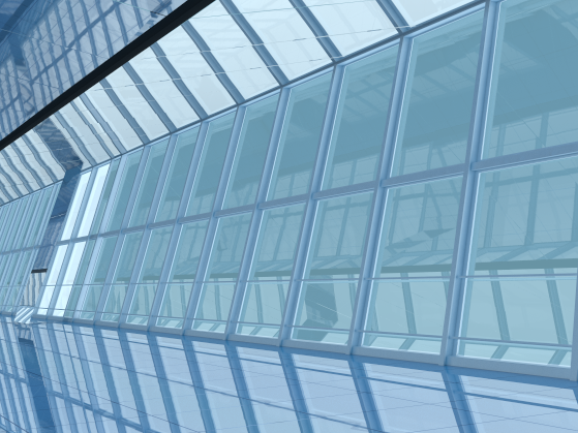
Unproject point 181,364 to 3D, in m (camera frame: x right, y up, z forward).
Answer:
(-1.36, -1.77, 11.85)

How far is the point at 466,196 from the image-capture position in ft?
36.2

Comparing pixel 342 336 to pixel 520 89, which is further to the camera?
pixel 520 89

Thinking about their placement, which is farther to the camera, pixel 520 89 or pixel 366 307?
pixel 520 89

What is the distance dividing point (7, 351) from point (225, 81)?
5537 mm

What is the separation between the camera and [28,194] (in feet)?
120

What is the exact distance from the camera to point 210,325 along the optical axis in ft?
119

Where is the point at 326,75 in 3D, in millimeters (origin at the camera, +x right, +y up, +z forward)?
(1886, 6957, 43817)

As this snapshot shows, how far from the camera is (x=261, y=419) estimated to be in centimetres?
725

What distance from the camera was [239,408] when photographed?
25.7ft

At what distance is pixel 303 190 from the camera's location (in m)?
40.1

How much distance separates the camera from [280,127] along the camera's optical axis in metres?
16.7

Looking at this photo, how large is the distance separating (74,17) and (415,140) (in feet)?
124

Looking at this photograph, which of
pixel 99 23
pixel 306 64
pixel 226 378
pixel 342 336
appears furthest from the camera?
pixel 342 336

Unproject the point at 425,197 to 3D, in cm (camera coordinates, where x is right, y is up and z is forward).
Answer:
(682, 103, 4523)

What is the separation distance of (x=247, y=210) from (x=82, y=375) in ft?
20.9

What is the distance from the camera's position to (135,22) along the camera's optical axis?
8.92 m

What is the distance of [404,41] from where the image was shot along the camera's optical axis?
13.3 metres

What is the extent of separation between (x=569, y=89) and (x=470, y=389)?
47.4 metres

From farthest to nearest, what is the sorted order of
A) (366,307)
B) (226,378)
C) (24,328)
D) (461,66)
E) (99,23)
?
(461,66)
(24,328)
(366,307)
(226,378)
(99,23)

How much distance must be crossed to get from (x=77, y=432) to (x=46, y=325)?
17434mm

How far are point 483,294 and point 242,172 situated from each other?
49.6 feet

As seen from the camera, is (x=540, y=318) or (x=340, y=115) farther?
(x=540, y=318)
